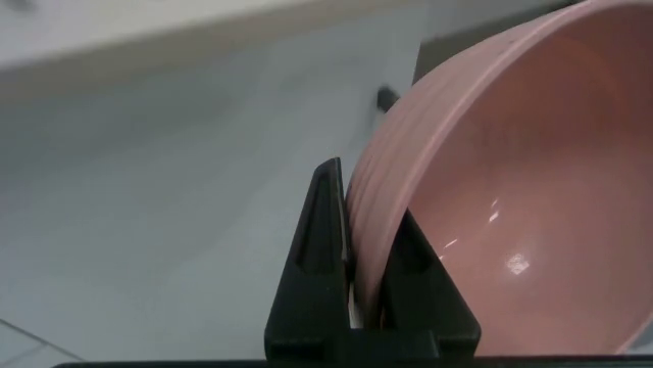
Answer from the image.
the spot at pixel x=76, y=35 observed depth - 16.2 cm
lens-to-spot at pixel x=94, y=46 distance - 15.7 cm
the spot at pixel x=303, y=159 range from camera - 31.4 cm
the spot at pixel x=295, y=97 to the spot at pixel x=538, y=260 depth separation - 10.5 cm
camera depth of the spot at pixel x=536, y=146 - 14.2 cm
